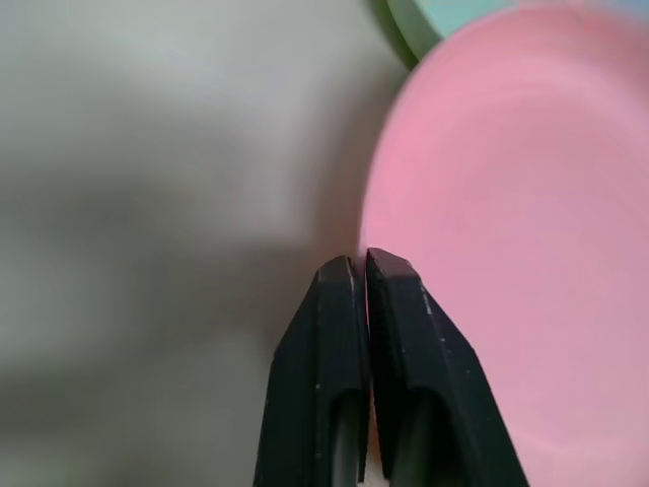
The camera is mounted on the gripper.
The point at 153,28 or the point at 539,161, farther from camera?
the point at 539,161
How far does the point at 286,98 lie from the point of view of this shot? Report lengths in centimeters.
14.1 cm
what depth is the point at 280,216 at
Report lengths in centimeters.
12.3 cm
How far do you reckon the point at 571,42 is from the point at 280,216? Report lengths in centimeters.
12.7 cm
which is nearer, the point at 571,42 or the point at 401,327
the point at 401,327
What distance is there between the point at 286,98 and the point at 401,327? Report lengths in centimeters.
10.1 cm
